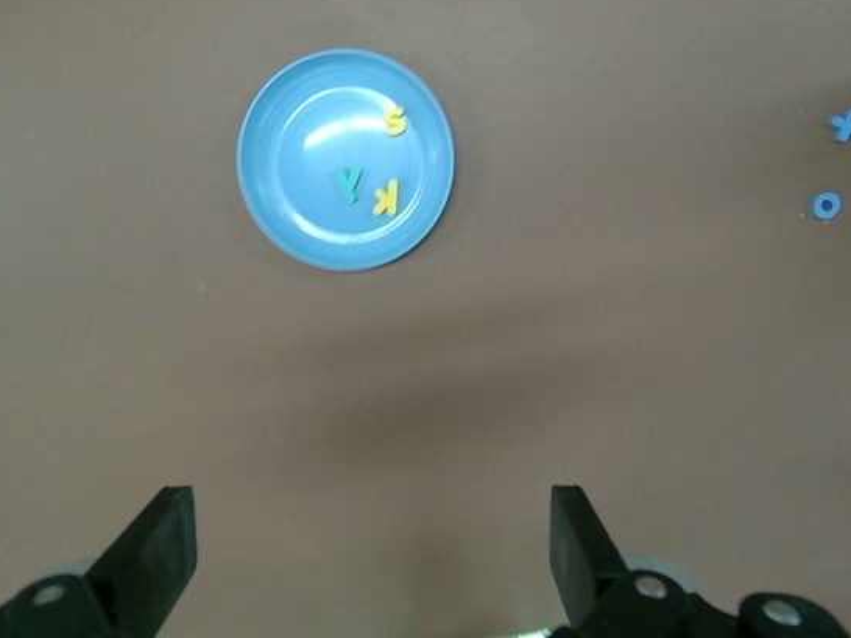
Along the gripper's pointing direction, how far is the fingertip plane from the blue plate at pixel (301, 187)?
The blue plate at pixel (301, 187) is 417 millimeters ahead.
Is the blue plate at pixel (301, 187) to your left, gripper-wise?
yes
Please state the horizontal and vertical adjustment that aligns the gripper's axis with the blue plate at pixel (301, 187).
To line the gripper up with the blue plate at pixel (301, 187) in its own frame, it should move 96 millimeters to the left and 104 millimeters up.
